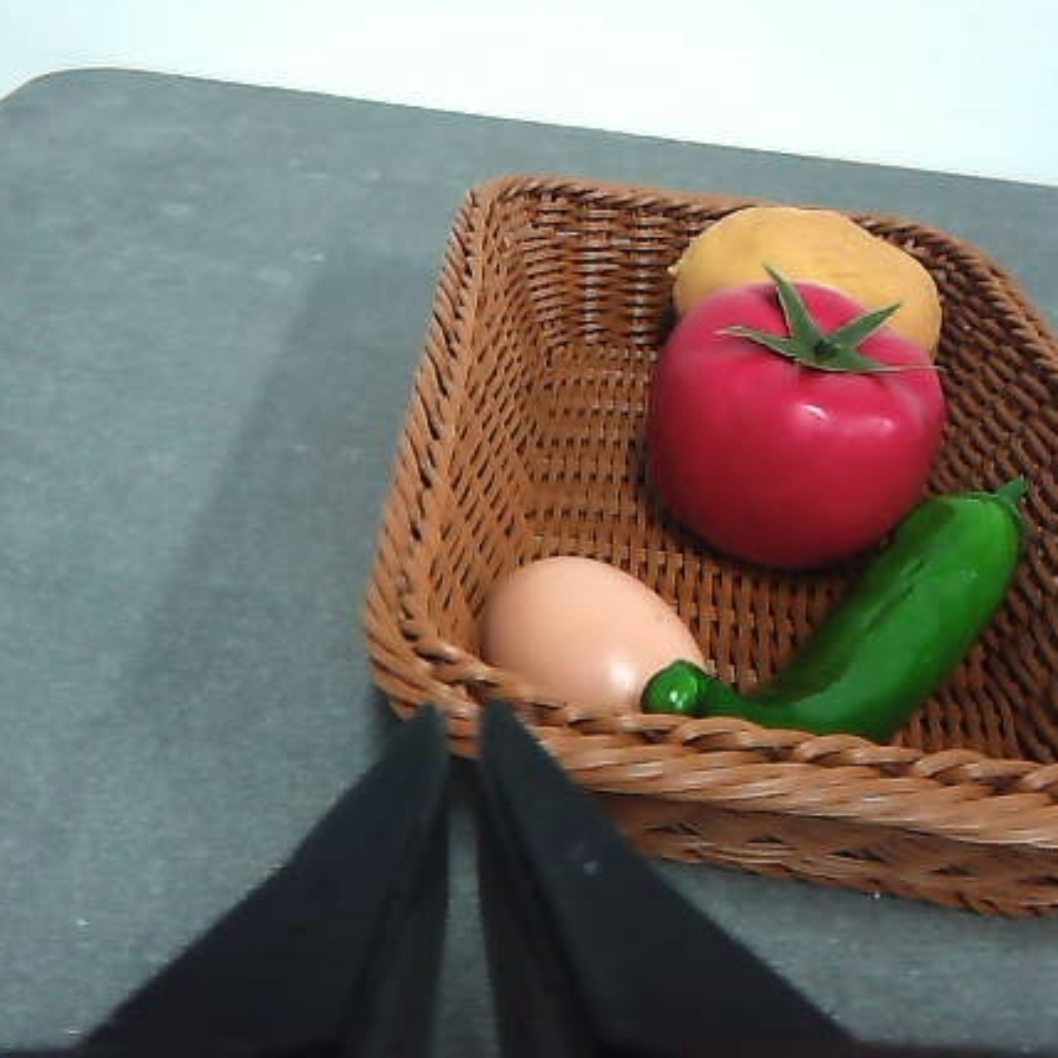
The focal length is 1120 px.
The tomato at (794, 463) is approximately 7cm in width.
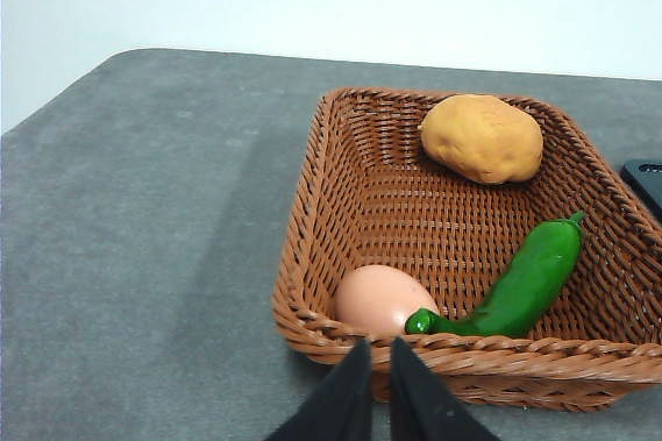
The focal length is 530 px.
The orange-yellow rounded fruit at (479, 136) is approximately 6cm in width.
